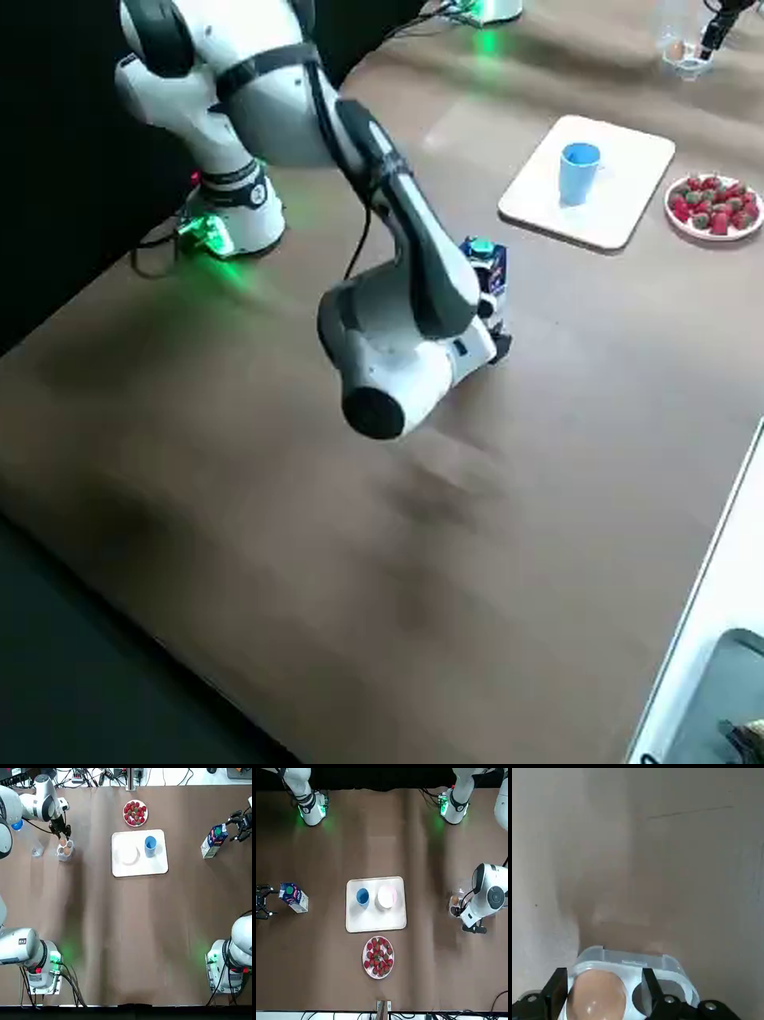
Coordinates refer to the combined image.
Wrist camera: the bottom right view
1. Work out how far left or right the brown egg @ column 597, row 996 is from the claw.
Something like 0.4 centimetres left.
